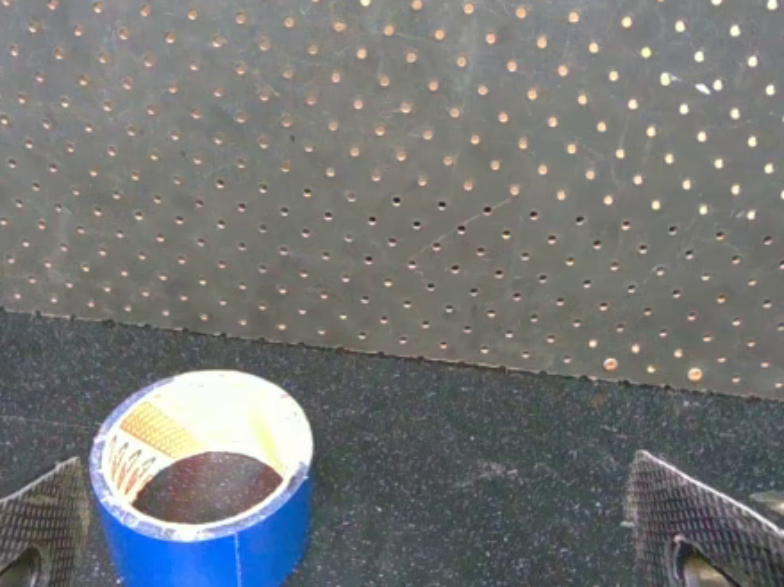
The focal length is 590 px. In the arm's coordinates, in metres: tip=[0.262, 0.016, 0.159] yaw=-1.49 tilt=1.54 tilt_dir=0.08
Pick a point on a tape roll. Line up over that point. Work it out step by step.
Tape roll: at (204, 414)
Where the gripper would land: below the picture
Error right in the picture ≈ -0.070 m
Error up in the picture ≈ 0.141 m
Picture right, in the arm's axes = (cos(yaw), sin(yaw)) = (cos(-1.49), sin(-1.49)) = (0.081, -0.997)
Picture up, in the arm's axes = (-sin(yaw), cos(yaw)) = (0.997, 0.081)
Move = error right × picture right + error up × picture up = -0.070 × (0.081, -0.997) + 0.141 × (0.997, 0.081) = (0.135, 0.081) m
Goal = tip + move = (0.262, 0.016) + (0.135, 0.081) = (0.397, 0.097) m
Length of the move = √(0.135² + 0.081²) = 0.157 m
Lined up to begin with (within 0.02 m)? 0.157 ≥ 0.02, so no
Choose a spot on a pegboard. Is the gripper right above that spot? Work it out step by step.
Pegboard: at (561, 166)
Where the gripper would land: below the picture
Error right in the picture ≈ 0.105 m
Error up in the picture ≈ 0.237 m
Picture right, in the arm's axes = (cos(yaw), sin(yaw)) = (cos(-1.49), sin(-1.49)) = (0.081, -0.997)
Picture up, in the arm's axes = (-sin(yaw), cos(yaw)) = (0.997, 0.081)
Move = error right × picture right + error up × picture up = 0.105 × (0.081, -0.997) + 0.237 × (0.997, 0.081) = (0.245, -0.085) m
Goal = tip + move = (0.262, 0.016) + (0.245, -0.085) = (0.507, -0.069) m
Length of the move = √(0.245² + (-0.085)²) = 0.259 m
Lined up (within 0.02 m)? 0.259 ≥ 0.02, so no
